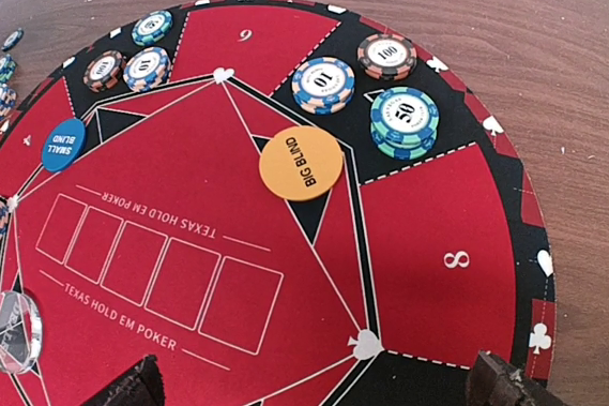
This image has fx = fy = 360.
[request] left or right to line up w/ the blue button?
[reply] Looks like left.
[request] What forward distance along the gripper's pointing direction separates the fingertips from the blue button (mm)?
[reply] Approx. 172 millimetres.
